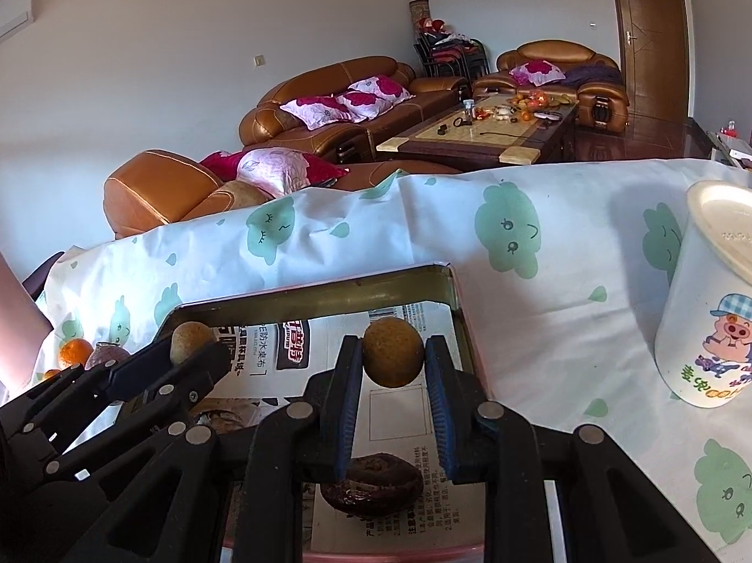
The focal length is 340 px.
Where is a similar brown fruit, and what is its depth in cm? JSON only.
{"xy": [392, 352], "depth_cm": 11.4}
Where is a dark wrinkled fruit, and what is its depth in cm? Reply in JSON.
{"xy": [372, 485], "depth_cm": 10.5}
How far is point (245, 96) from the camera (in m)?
2.309
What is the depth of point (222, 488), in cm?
5.8
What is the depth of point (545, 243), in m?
0.206
